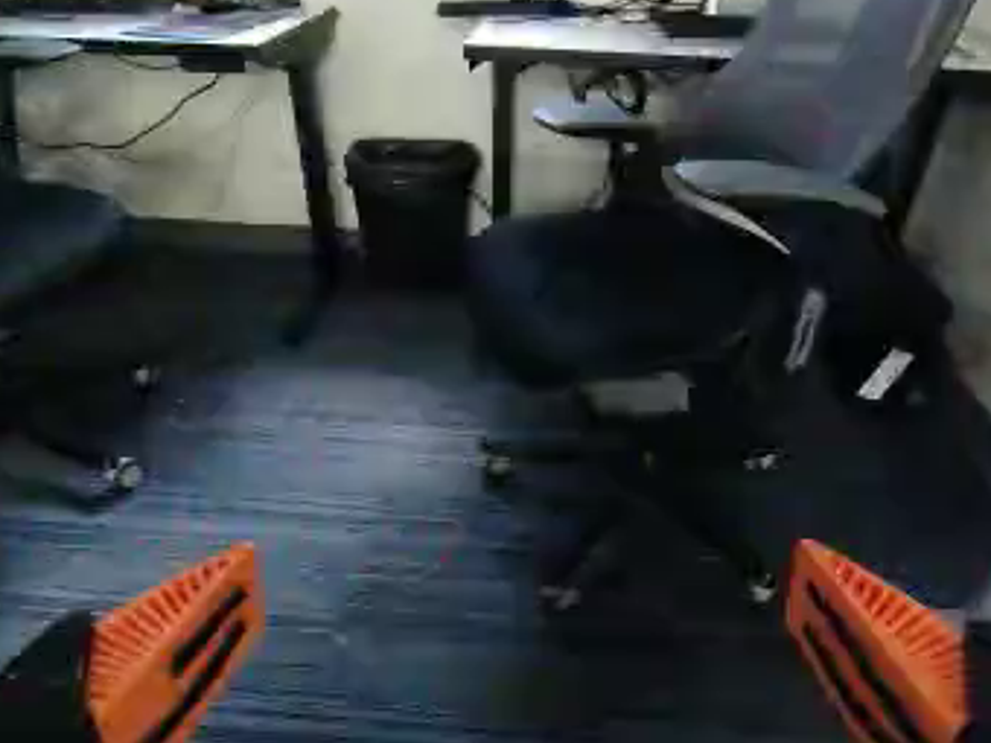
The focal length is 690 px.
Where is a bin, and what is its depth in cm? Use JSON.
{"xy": [415, 208], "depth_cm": 197.7}
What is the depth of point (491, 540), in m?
1.341
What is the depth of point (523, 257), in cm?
114.2
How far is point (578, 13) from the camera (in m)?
1.821
